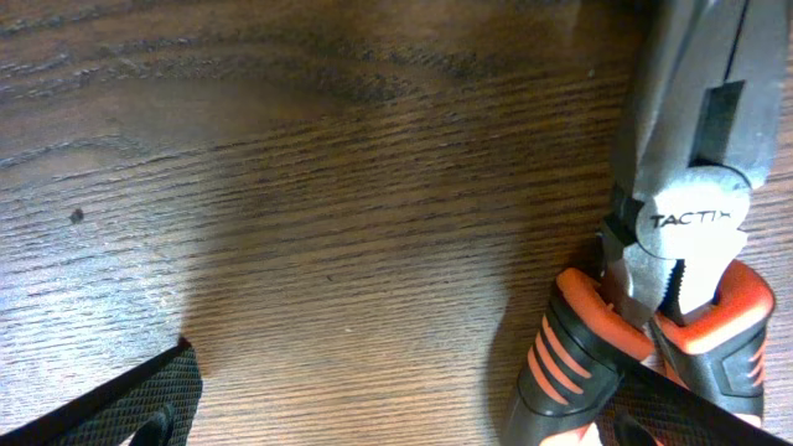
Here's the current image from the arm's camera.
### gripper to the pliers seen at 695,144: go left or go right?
right

